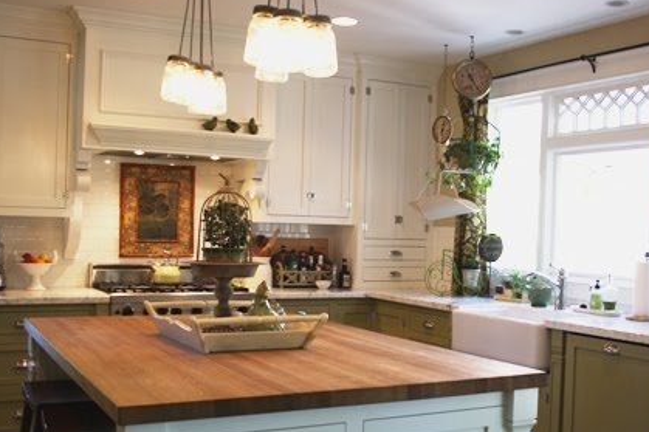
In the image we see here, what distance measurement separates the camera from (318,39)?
8.15ft

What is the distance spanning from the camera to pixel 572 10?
4.54 meters

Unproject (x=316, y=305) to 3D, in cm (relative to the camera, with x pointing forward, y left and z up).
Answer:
(549, 5, -60)

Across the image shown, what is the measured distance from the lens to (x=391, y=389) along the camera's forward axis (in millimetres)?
2181

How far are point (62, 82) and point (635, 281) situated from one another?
11.5 ft

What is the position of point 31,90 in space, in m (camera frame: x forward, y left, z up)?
(5.09, 1.74, 0.74)

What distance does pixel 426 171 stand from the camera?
20.1ft

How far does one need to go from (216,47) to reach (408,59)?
1421 millimetres

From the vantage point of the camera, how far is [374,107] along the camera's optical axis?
5.94m

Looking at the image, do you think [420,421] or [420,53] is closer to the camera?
[420,421]

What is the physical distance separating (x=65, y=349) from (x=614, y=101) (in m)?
3.42

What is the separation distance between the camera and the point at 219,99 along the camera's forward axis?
123 inches

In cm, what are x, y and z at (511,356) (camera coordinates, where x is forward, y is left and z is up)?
(426, -98, -74)

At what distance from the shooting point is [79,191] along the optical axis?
5.13 meters

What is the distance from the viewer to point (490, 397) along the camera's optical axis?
94.0 inches

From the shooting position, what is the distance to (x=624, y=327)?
3.79 meters

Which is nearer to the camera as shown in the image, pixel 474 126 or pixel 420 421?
pixel 420 421

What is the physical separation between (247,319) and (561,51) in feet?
10.4

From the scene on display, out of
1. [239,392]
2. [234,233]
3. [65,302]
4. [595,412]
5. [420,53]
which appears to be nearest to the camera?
[239,392]

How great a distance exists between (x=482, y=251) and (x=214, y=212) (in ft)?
9.44

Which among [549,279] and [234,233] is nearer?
[234,233]

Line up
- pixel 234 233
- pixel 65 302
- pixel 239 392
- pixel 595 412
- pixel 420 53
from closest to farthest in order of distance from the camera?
pixel 239 392 < pixel 234 233 < pixel 595 412 < pixel 65 302 < pixel 420 53

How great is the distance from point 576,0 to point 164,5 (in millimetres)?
2284
